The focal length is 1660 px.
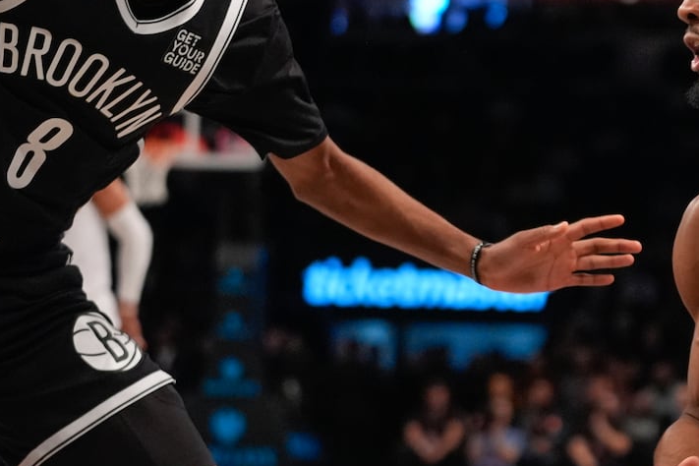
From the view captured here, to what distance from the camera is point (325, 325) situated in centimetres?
2018

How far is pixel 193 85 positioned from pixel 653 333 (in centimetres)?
1347

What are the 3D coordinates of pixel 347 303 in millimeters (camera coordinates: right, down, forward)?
(-19, 836, 19924)

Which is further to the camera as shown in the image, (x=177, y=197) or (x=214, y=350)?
(x=177, y=197)

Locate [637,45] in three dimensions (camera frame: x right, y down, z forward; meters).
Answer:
(3.68, -2.40, 21.07)

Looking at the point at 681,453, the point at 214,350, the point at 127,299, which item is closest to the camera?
the point at 681,453

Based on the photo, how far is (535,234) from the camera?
3632mm

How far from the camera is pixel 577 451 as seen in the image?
13401 millimetres

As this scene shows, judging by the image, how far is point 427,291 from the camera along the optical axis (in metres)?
19.6

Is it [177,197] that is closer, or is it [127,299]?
[127,299]

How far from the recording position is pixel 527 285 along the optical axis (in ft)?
12.1

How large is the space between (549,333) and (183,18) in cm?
1638

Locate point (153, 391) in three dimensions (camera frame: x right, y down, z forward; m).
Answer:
(-0.41, 0.33, 3.56)

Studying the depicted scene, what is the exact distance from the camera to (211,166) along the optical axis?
1266cm

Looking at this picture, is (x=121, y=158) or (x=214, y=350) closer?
(x=121, y=158)

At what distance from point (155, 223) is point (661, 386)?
8561 mm

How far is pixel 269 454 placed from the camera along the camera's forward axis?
14.0 metres

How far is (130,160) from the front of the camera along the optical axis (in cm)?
366

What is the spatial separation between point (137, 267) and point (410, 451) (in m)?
7.51

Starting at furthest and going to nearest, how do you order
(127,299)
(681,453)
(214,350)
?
(214,350) → (127,299) → (681,453)

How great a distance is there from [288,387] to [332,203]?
1121 centimetres

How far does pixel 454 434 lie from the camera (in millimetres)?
14150

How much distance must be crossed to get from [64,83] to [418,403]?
12.0 metres
